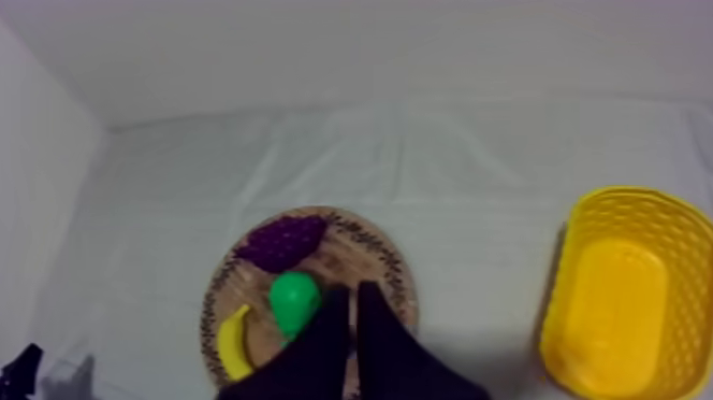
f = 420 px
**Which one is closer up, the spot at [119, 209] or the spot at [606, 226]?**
the spot at [606, 226]

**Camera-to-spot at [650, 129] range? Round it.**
49 cm

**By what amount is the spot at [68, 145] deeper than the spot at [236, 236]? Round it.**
19 cm

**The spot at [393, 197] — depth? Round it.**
56 cm

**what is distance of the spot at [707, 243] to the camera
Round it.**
32 cm

